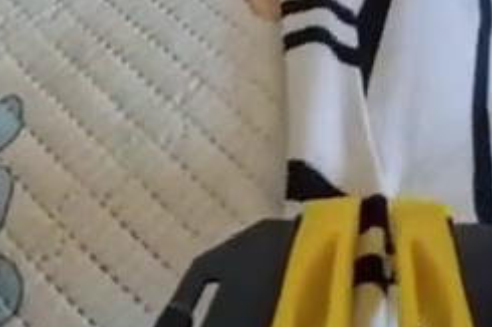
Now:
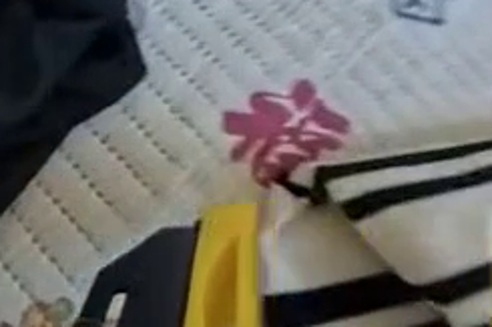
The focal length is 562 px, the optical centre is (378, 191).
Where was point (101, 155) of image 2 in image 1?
out of view
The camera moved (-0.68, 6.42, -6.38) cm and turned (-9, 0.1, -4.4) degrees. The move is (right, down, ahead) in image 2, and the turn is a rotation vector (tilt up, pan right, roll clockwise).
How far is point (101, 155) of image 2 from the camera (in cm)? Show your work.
In image 1: out of view, so can't triangulate
Estimated depth: about 17.6 cm
